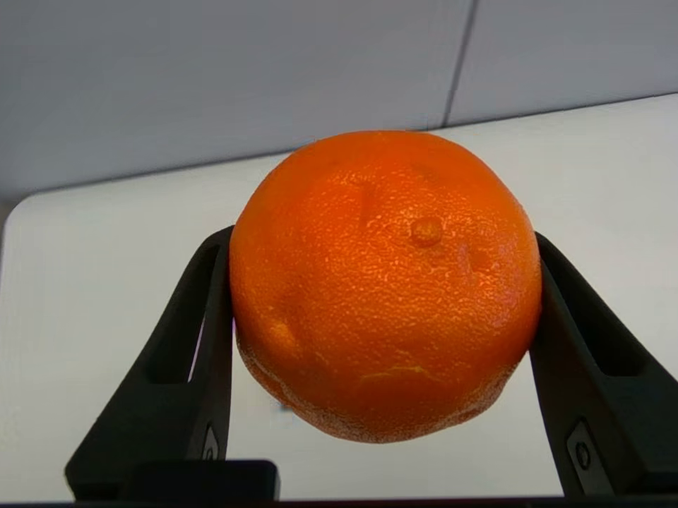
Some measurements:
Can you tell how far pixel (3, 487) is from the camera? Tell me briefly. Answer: Roughly 33.2 cm from the viewpoint.
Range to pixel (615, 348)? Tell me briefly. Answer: It's about 8.6 cm away.
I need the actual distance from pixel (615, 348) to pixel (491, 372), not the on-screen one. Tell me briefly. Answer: roughly 2.4 cm
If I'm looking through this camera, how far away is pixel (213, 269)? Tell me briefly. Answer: Looks like 10.6 cm.
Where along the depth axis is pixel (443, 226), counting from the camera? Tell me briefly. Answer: The depth is 8.5 cm.
